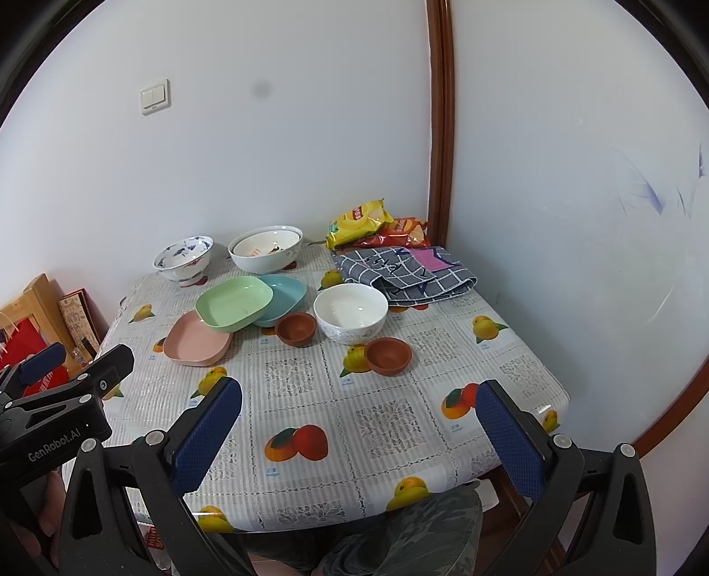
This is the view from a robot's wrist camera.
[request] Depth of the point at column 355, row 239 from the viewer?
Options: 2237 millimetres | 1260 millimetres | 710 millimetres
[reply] 710 millimetres
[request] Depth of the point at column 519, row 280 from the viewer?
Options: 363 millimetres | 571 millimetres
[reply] 571 millimetres
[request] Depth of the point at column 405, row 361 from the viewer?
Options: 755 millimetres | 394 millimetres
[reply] 394 millimetres
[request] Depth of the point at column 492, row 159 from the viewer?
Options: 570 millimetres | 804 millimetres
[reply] 570 millimetres
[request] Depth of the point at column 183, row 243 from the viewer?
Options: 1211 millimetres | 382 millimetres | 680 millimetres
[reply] 680 millimetres
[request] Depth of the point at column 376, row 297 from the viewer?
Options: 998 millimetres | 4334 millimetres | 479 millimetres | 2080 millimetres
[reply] 479 millimetres
